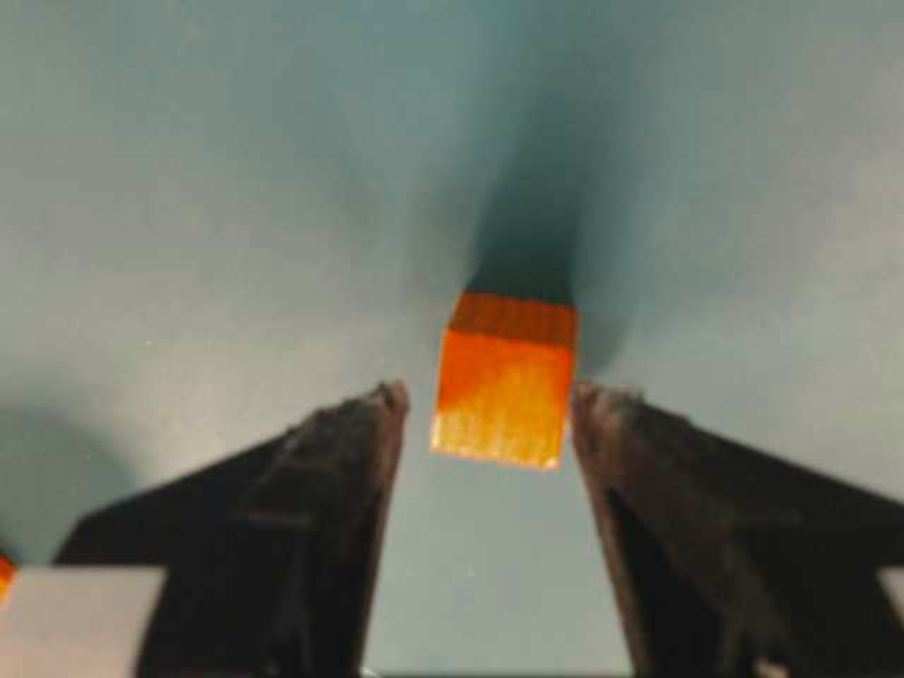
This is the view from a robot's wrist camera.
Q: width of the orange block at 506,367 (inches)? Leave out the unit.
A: 0.8
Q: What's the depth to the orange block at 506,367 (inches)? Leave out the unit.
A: 5.7
